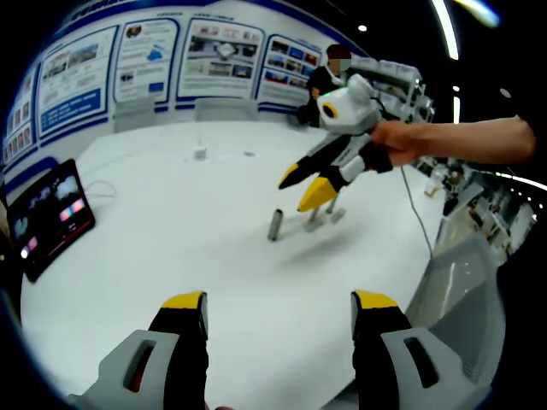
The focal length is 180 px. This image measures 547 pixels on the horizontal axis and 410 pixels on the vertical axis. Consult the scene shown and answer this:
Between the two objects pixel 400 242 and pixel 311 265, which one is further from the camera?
pixel 400 242

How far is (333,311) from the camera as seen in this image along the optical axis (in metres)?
0.206

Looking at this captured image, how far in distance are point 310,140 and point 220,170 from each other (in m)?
0.664

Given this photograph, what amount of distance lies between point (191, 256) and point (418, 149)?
0.369m

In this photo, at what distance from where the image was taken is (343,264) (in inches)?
10.95

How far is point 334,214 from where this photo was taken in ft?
1.245

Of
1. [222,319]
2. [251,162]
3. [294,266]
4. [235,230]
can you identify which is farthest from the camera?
[251,162]

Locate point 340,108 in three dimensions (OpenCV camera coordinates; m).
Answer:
(0.082, -0.128, 0.196)

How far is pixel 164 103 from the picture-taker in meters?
1.471

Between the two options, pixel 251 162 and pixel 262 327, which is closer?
pixel 262 327

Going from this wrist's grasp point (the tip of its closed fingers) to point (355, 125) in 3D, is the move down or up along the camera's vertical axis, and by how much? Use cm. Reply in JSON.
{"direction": "up", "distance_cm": 16.4}

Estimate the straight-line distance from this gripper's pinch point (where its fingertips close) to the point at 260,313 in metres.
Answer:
0.103

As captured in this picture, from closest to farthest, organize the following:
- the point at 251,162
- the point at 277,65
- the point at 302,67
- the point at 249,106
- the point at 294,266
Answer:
the point at 294,266 < the point at 251,162 < the point at 249,106 < the point at 277,65 < the point at 302,67

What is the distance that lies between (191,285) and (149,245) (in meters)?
0.100

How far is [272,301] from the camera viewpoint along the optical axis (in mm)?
208

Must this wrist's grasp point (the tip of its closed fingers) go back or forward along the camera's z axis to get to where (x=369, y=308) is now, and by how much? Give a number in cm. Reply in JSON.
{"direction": "back", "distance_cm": 3.9}

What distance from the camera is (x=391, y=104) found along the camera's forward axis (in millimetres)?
1815

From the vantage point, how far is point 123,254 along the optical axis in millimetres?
195

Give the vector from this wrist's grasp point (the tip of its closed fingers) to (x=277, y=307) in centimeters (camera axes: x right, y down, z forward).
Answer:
(-0.2, 6.3, 8.6)

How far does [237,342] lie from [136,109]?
201.2 cm

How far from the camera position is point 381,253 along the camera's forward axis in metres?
0.315

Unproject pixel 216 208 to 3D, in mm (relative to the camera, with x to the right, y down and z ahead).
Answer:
(-112, -1, 329)

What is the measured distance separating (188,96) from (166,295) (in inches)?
84.35

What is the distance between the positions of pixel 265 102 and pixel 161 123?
136.7cm

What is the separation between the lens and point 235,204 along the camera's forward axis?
0.352 metres

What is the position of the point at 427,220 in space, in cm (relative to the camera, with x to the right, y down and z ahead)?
(55.3, 4.2, 49.2)

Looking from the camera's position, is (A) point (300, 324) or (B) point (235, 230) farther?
(B) point (235, 230)
